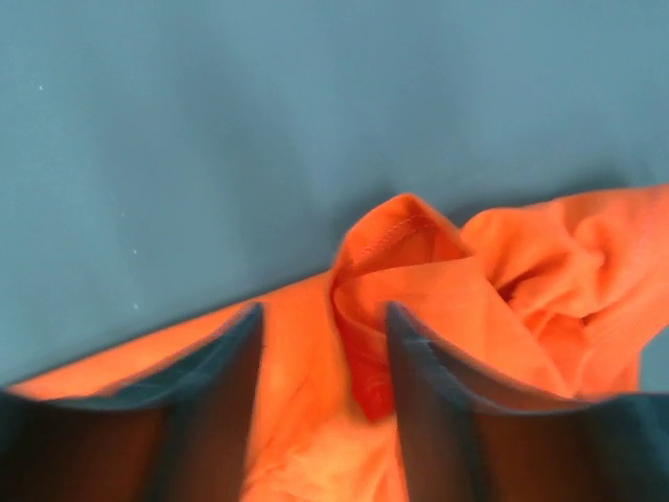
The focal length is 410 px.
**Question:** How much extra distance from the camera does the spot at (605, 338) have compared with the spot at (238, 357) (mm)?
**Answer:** 81 mm

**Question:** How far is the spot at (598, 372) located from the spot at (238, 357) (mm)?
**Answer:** 174 mm

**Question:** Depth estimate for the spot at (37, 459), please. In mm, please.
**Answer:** 39 mm

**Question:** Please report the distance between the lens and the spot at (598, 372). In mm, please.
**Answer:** 191 mm

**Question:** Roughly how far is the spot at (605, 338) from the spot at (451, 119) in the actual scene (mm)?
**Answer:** 124 mm

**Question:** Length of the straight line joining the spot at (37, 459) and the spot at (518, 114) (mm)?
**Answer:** 207 mm

